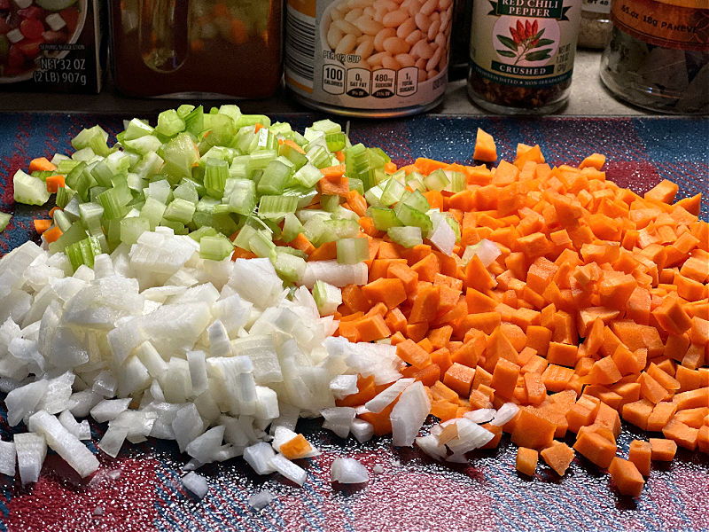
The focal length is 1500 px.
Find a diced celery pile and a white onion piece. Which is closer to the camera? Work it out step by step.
Diced celery pile: pixel (227, 190), depth ≈ 58.6 cm
White onion piece: pixel (64, 442), depth ≈ 51.8 cm
Comparison: 51.8 < 58.6
Closer: white onion piece
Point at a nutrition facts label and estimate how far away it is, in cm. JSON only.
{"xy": [370, 82], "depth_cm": 69.5}
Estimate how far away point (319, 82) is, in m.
0.701
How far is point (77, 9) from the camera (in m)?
0.683
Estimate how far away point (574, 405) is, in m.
0.540
